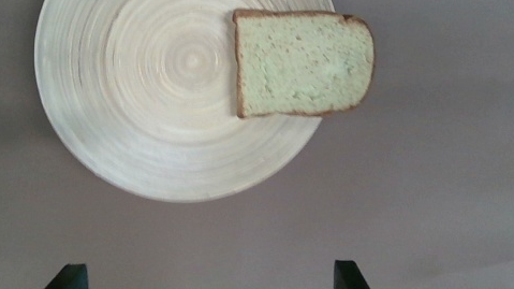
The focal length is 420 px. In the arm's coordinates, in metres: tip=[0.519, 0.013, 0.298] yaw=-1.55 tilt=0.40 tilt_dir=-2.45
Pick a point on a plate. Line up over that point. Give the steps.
Plate: pixel (136, 59)
Where the gripper would land: (154, 65)
Gap right in the picture ≈ -0.018 m
Gap up in the picture ≈ 0.007 m
Picture right, in the arm's axes = (cos(yaw), sin(yaw)) = (cos(-1.55), sin(-1.55)) = (0.021, -1.000)
Picture up, in the arm's axes = (-sin(yaw), cos(yaw)) = (1.000, 0.021)
Move = gap right × picture right + gap up × picture up = -0.018 × (0.021, -1.000) + 0.007 × (1.000, 0.021) = (0.007, 0.018) m
Goal = tip + move = (0.519, 0.013) + (0.007, 0.018) = (0.526, 0.031) m
Length of the move = √(0.007² + 0.018²) = 0.019 m
Lined up before the move (within 0.02 m)? 0.019 < 0.02, so yes
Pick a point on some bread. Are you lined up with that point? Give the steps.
Bread: pixel (306, 62)
Where the gripper would land: (154, 65)
Gap right in the picture ≈ 0.151 m
Gap up in the picture ≈ 0.000 m
Picture right, in the arm's axes = (cos(yaw), sin(yaw)) = (cos(-1.55), sin(-1.55)) = (0.021, -1.000)
Picture up, in the arm's axes = (-sin(yaw), cos(yaw)) = (1.000, 0.021)
Move = gap right × picture right + gap up × picture up = 0.151 × (0.021, -1.000) + 0.000 × (1.000, 0.021) = (0.003, -0.151) m
Goal = tip + move = (0.519, 0.013) + (0.003, -0.151) = (0.522, -0.138) m
Length of the move = √(0.003² + (-0.151)²) = 0.151 m
Lined up (within 0.02 m)? 0.151 ≥ 0.02, so no
